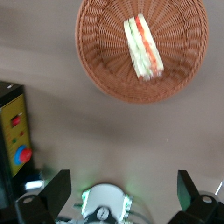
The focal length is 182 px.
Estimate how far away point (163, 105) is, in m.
0.530
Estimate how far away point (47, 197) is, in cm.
11.2
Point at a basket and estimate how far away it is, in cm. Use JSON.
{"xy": [100, 70], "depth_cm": 46.2}
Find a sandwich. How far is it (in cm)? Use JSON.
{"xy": [143, 46], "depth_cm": 37.4}
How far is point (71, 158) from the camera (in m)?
0.634
